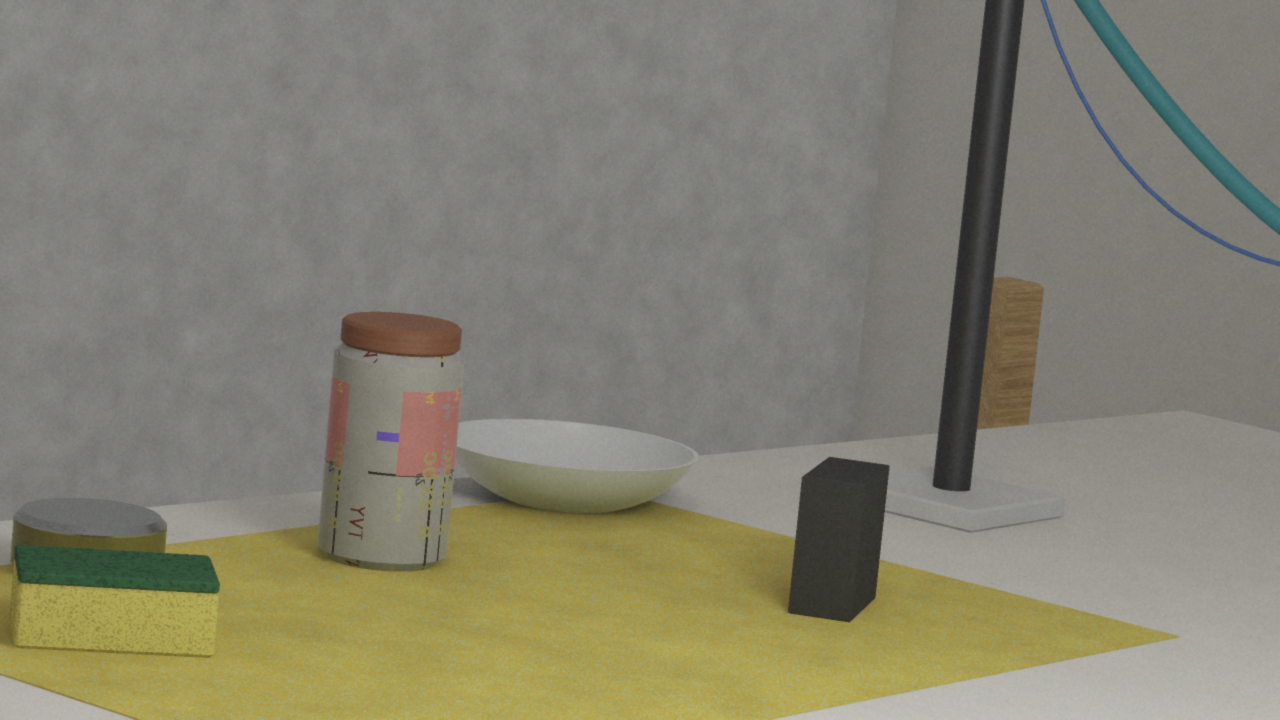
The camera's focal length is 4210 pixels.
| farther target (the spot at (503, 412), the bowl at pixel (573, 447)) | the spot at (503, 412) |
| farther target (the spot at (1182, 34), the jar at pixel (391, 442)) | the spot at (1182, 34) |
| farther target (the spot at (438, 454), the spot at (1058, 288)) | the spot at (1058, 288) |
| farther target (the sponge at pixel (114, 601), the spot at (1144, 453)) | the spot at (1144, 453) |
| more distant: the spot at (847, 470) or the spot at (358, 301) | the spot at (358, 301) |
